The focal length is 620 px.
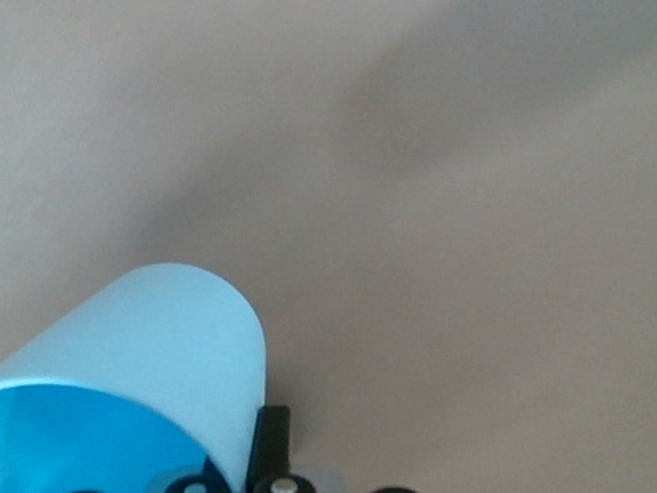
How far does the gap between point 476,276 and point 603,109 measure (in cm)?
11.0

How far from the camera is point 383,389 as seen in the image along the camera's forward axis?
1.289ft

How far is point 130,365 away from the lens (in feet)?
0.441

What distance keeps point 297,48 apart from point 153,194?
4.44 inches

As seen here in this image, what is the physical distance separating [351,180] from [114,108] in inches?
5.15

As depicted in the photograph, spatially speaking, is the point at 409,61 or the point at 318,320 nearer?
the point at 409,61

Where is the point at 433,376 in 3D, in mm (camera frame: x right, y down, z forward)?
(64, 79, 388)

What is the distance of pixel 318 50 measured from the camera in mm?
302

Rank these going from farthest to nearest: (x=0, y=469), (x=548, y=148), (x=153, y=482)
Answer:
1. (x=548, y=148)
2. (x=153, y=482)
3. (x=0, y=469)

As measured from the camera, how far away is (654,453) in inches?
16.17

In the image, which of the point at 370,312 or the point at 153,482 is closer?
the point at 153,482

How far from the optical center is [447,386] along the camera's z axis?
0.391m

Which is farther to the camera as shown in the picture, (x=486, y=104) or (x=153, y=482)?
(x=486, y=104)

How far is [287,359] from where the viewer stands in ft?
1.258

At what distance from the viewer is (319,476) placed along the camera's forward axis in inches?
16.37

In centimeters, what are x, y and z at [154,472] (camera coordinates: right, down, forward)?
(-5.4, 7.1, 19.5)

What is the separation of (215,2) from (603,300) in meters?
0.267

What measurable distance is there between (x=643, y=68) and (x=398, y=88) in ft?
0.390

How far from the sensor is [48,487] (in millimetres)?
174

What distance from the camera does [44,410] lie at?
181 mm

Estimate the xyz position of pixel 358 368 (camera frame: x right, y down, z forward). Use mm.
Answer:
(18, 75, 386)

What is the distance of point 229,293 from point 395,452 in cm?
25.9

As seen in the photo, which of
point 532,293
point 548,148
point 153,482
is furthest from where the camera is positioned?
point 532,293
